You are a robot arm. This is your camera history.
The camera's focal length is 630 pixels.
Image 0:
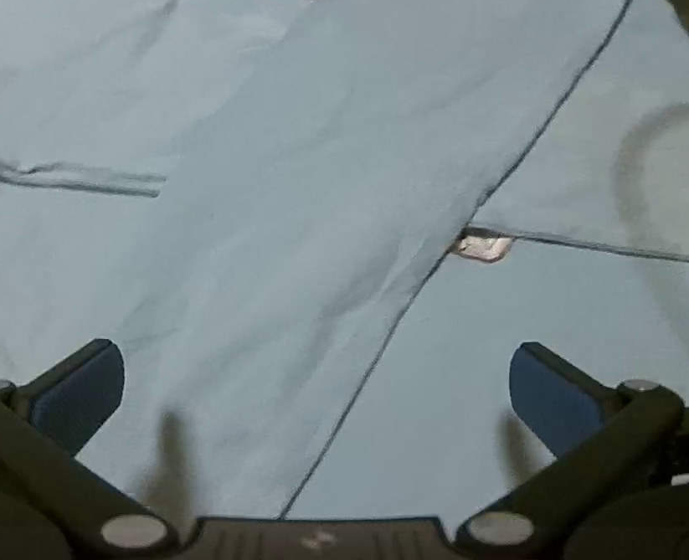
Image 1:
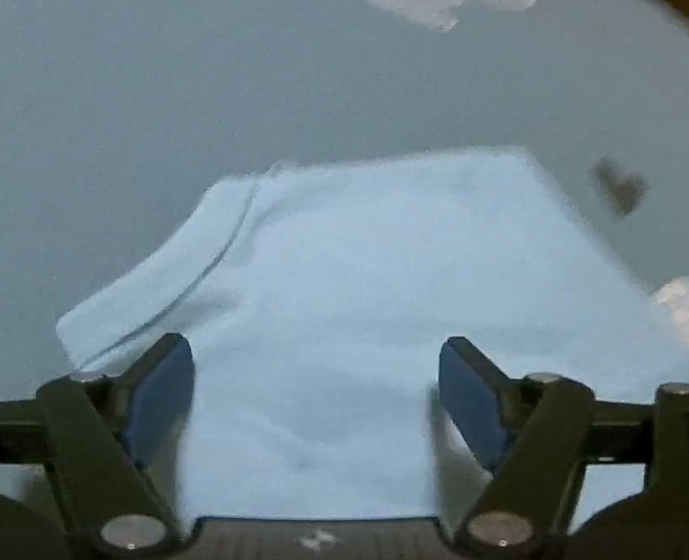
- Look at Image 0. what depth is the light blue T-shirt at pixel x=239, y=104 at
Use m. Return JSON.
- {"estimate_m": 0.241}
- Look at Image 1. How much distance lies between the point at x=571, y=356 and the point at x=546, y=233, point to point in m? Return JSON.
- {"estimate_m": 0.064}
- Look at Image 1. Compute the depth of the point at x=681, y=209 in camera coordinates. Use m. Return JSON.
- {"estimate_m": 0.333}
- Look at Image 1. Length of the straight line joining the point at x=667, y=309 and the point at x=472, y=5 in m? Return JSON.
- {"estimate_m": 0.258}
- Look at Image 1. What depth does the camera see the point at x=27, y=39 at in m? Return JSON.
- {"estimate_m": 0.240}
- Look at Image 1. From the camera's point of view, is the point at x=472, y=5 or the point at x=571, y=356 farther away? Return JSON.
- {"estimate": "point at x=472, y=5"}
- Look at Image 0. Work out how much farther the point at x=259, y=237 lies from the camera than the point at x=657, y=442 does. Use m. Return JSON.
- {"estimate_m": 0.131}
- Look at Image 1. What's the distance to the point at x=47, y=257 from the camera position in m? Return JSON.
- {"estimate_m": 0.183}
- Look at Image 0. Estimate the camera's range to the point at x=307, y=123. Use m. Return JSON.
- {"estimate_m": 0.240}
